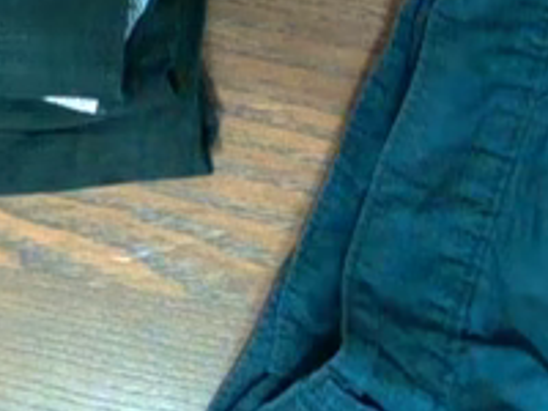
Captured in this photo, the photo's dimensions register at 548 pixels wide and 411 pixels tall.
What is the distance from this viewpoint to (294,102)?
0.310 meters

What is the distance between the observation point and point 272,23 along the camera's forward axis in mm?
312

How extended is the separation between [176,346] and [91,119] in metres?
0.082

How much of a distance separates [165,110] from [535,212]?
12.5 cm

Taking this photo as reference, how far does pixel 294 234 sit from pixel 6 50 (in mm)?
112

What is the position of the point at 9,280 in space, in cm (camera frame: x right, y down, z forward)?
(-9.3, 2.6, 30.2)

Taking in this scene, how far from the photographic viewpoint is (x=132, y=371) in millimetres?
301

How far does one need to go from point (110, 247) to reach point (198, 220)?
0.032 m

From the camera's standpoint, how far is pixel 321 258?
1.000 ft

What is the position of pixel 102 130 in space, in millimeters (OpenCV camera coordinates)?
(-56, -24, 287)

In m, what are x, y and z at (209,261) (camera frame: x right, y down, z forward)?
(-0.023, 0.019, 0.305)

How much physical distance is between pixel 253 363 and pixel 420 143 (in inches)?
3.59

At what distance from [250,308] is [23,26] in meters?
0.119

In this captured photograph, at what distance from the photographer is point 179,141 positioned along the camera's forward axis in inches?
11.30

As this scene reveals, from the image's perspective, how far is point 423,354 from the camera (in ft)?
0.991

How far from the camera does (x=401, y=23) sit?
31.1 centimetres

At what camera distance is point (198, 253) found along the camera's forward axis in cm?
30.5

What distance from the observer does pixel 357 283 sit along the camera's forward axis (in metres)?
0.302
